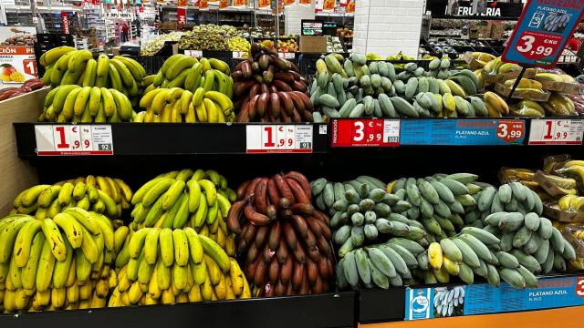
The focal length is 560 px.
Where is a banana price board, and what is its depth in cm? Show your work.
Location: (462, 132)
Edge pixels: (400, 133), (525, 131)
Apparent size = sqrt((525 - 400)^2 + (133 - 131)^2) = 125 px
True size ≈ 36.4 cm
Depth = focal length * true size / apparent size = 560 * 36.4 / 125 = 163.1 cm
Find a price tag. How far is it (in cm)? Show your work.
Location: (73, 139)
Edge pixels: (36, 138), (112, 140)
Apparent size = sqrt((112 - 36)^2 + (140 - 138)^2) = 76 px
True size ≈ 20.6 cm
Depth = focal length * true size / apparent size = 560 * 20.6 / 76 = 151.8 cm
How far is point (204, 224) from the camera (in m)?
1.548
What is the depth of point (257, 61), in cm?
177.6
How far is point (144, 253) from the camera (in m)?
1.373
